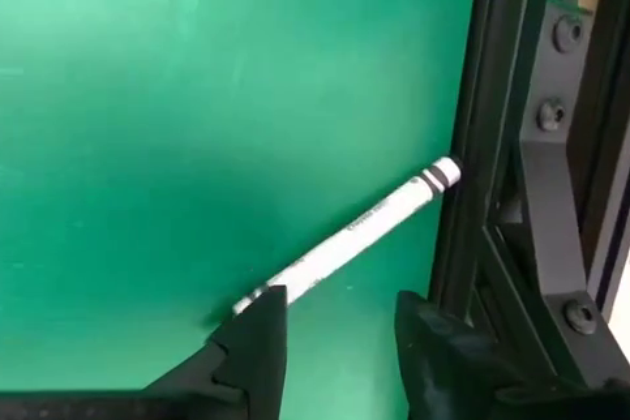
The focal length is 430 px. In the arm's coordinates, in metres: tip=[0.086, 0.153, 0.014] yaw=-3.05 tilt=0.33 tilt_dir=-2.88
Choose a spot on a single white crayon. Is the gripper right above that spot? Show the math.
Single white crayon: at (348, 241)
Going straight down, the gripper lands at: (317, 287)
Offset right in the picture ≈ 0.008 m
Offset up in the picture ≈ 0.013 m
Picture right, in the arm's axes = (cos(yaw), sin(yaw)) = (cos(-3.05), sin(-3.05)) = (-0.996, -0.091)
Picture up, in the arm's axes = (-sin(yaw), cos(yaw)) = (0.091, -0.996)
Move = offset right × picture right + offset up × picture up = 0.008 × (-0.996, -0.091) + 0.013 × (0.091, -0.996) = (-0.007, -0.014) m
New position = tip + move = (0.086, 0.153) + (-0.007, -0.014) = (0.079, 0.139) m
Distance to move = √((-0.007)² + (-0.014)²) = 0.016 m
Lined up (within 0.02 m)? 0.016 < 0.02, so yes
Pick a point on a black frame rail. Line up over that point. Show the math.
Black frame rail: at (504, 196)
Going straight down, the gripper lands at: (317, 287)
Offset right in the picture ≈ 0.052 m
Offset up in the picture ≈ 0.025 m
Picture right, in the arm's axes = (cos(yaw), sin(yaw)) = (cos(-3.05), sin(-3.05)) = (-0.996, -0.091)
Picture up, in the arm's axes = (-sin(yaw), cos(yaw)) = (0.091, -0.996)
Move = offset right × picture right + offset up × picture up = 0.052 × (-0.996, -0.091) + 0.025 × (0.091, -0.996) = (-0.050, -0.030) m
New position = tip + move = (0.086, 0.153) + (-0.050, -0.030) = (0.036, 0.123) m
Distance to move = √((-0.050)² + (-0.030)²) = 0.058 m
Already lined up (within 0.02 m)? 0.058 ≥ 0.02, so no
